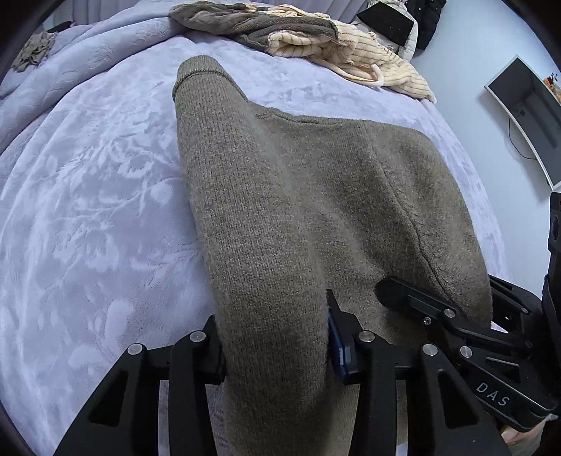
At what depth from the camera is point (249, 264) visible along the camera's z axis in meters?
0.077

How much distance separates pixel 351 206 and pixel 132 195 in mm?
179

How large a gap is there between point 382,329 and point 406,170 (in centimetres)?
10.9

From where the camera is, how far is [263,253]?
78 millimetres

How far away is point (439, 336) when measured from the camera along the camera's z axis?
0.079 m

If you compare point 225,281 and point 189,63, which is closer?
point 225,281

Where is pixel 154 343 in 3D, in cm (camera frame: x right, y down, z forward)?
(-8.9, 7.3, 11.9)

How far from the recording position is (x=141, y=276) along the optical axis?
0.448ft

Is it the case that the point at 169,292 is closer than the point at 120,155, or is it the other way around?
the point at 169,292

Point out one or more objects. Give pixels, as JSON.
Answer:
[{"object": "olive-brown knitted garment", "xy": [298, 210]}, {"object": "white-framed screen", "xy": [526, 116]}, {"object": "lavender bed cover", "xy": [87, 210]}]

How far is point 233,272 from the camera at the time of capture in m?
0.075

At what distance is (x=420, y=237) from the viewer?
0.374 feet

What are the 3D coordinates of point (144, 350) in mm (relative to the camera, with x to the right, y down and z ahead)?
(-53, 43, 63)

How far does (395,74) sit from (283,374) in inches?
27.22

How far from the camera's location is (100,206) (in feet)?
0.459

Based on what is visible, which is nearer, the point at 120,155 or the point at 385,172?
the point at 385,172

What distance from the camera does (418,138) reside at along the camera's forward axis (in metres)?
0.138
